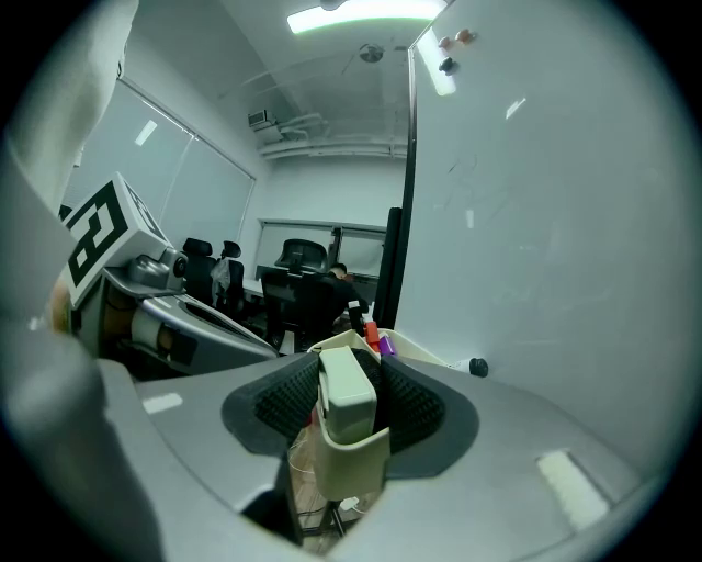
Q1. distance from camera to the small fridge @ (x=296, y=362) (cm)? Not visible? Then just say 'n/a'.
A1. n/a

